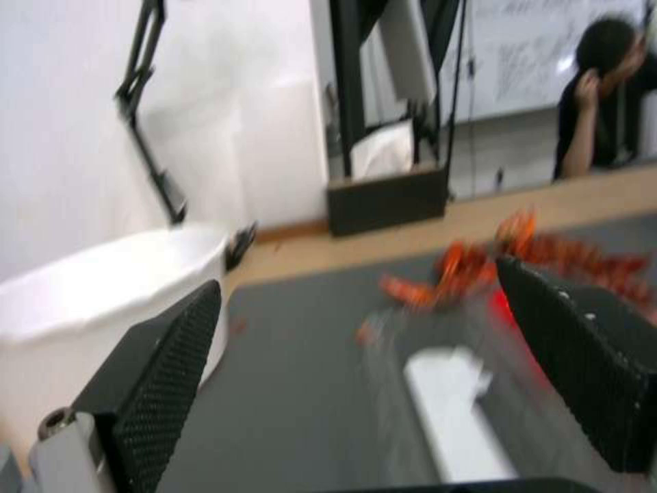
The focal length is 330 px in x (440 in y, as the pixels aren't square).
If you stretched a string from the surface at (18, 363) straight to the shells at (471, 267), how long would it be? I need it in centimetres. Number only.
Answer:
40.0
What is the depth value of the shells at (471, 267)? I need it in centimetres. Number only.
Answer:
36.8
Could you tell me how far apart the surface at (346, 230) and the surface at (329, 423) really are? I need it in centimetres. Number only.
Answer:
39.5
